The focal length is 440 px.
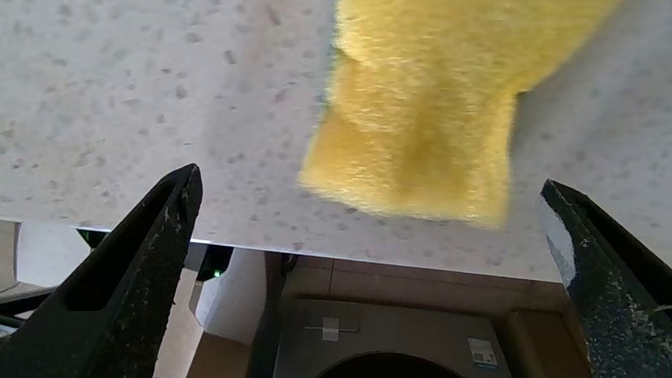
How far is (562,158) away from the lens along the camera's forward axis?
14.0 centimetres

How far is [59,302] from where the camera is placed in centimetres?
7.3

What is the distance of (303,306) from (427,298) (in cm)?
38.1

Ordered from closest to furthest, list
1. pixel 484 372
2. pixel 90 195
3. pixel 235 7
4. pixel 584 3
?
1. pixel 584 3
2. pixel 235 7
3. pixel 90 195
4. pixel 484 372

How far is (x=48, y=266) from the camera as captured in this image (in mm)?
1201

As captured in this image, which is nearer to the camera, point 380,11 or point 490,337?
point 380,11

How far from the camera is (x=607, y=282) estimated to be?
88 millimetres

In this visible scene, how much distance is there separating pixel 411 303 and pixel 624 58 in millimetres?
1299

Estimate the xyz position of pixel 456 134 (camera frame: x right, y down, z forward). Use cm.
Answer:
(3.1, -1.4, 11.5)

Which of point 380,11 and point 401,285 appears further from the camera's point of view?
point 401,285

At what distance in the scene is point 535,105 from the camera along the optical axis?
0.13 metres

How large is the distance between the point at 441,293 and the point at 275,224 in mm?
1274

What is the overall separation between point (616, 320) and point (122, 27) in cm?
13.9

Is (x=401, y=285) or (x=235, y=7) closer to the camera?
(x=235, y=7)

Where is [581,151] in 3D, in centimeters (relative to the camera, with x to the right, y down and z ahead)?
(7.7, -1.2, 13.9)

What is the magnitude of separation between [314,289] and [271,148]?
4.104ft

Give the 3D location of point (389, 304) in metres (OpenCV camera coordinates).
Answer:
(0.163, 0.358, 1.361)

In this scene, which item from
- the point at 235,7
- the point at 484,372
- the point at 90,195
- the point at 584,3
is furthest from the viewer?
the point at 484,372

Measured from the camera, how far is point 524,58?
0.10 metres

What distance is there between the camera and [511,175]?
14.3 cm

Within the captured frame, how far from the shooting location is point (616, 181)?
0.14 m

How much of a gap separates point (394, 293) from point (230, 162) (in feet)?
4.14

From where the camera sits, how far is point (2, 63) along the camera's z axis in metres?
0.13
